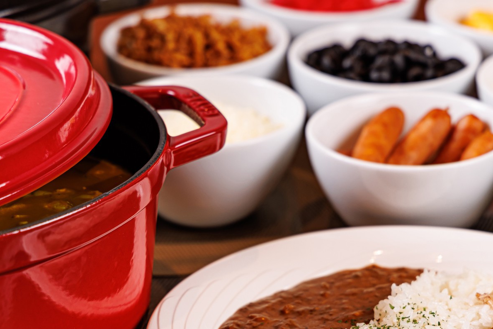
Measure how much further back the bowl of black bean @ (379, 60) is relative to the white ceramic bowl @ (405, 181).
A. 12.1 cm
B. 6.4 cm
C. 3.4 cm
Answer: A
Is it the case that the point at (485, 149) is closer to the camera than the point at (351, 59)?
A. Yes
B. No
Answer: A
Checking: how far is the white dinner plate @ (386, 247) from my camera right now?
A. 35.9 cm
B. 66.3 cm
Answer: B
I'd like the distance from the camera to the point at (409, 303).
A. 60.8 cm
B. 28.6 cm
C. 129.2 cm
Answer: A
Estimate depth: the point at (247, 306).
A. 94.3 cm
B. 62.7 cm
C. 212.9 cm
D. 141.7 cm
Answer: B
